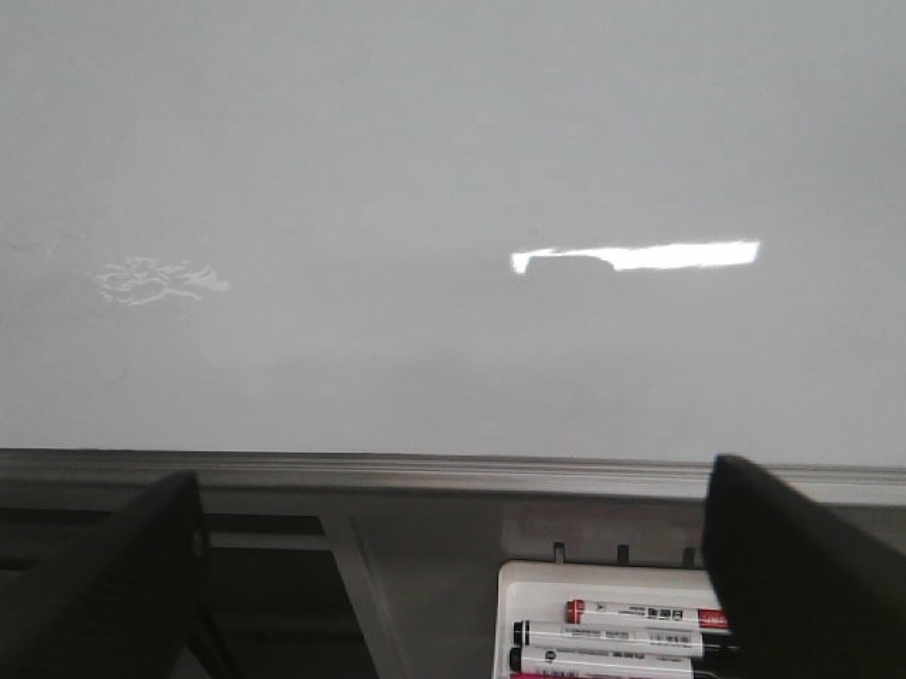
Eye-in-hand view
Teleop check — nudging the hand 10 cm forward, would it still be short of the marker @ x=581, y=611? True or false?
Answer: True
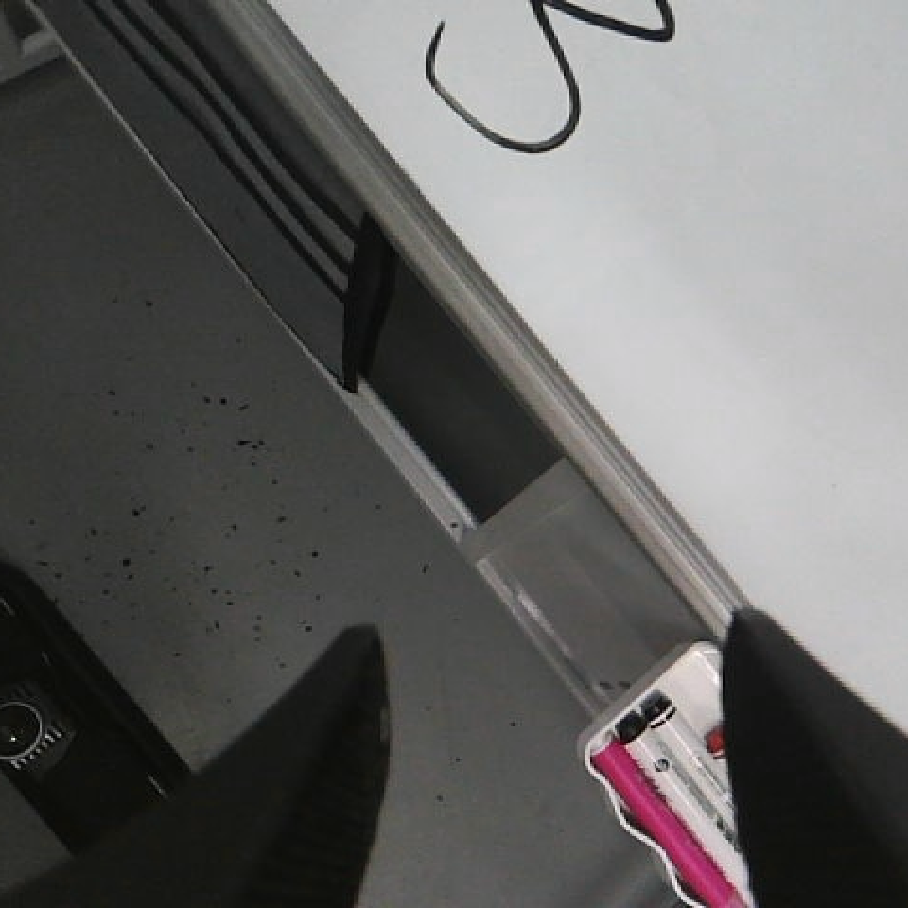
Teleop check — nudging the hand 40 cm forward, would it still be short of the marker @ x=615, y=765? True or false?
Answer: False
